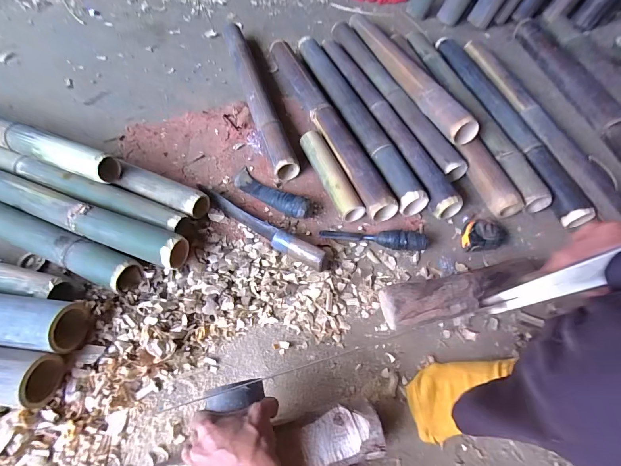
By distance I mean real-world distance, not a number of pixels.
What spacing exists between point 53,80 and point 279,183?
0.760 m

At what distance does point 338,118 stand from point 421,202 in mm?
271

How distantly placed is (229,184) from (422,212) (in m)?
0.408

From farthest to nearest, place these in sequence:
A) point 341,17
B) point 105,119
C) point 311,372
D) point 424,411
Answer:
point 341,17 > point 105,119 > point 311,372 > point 424,411

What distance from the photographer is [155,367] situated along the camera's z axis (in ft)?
1.543

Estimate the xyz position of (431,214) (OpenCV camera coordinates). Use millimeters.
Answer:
(243, -36, 629)

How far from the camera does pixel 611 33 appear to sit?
92.4cm

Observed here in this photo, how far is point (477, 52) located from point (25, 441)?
118.7 centimetres

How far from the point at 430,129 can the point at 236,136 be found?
44.5 centimetres

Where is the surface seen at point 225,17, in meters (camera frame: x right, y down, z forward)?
(-0.296, -0.756, 1.097)

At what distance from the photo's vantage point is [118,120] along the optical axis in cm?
82.4

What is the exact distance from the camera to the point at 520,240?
0.602 metres

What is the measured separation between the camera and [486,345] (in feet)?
1.679

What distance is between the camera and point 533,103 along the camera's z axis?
2.315 feet

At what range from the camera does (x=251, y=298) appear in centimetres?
53.7

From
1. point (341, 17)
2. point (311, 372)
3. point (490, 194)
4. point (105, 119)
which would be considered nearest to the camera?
point (311, 372)

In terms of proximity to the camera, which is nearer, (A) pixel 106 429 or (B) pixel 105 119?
(A) pixel 106 429

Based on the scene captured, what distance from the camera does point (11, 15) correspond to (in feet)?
3.546

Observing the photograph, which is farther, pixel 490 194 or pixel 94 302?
pixel 490 194

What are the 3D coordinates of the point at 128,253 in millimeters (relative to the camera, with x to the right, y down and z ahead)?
(-315, 35, 541)

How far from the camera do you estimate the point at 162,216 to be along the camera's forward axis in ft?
1.868

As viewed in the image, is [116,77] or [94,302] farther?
[116,77]

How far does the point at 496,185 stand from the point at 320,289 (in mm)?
398
